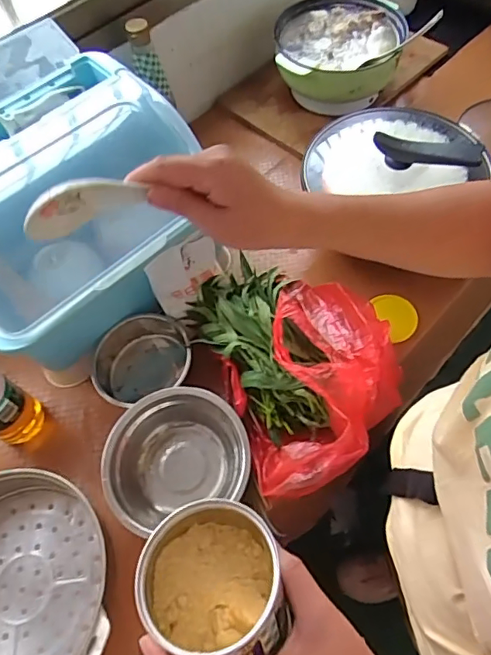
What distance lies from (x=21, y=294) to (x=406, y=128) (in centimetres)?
58.4

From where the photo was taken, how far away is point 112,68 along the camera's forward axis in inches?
24.60

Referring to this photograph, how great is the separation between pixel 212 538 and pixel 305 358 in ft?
1.164

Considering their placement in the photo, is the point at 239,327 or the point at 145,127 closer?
the point at 145,127

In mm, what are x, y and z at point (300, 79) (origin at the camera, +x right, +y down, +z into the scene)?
(93, -425, 829)

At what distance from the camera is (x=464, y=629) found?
1.207 ft

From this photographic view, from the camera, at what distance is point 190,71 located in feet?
2.944

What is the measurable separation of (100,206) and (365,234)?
194 millimetres

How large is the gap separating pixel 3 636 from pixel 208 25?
0.914 m

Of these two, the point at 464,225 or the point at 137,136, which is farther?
the point at 137,136

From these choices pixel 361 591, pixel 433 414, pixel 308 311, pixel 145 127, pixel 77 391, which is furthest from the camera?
pixel 361 591

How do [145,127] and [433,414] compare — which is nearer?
[433,414]

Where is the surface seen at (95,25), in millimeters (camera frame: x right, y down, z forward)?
(-221, -446, 717)

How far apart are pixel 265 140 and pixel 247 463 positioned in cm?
58.2

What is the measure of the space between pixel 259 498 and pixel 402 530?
0.205m

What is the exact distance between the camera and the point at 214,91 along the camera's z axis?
970 millimetres

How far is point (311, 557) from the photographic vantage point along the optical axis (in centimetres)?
127.3

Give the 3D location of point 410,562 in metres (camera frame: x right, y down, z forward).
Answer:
(0.133, 0.186, 0.421)

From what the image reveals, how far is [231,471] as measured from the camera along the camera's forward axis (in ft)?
2.084

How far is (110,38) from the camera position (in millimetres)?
736

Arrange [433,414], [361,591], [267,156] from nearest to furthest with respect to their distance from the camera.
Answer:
[433,414]
[267,156]
[361,591]

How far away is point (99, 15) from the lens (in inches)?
27.81

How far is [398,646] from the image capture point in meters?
1.150
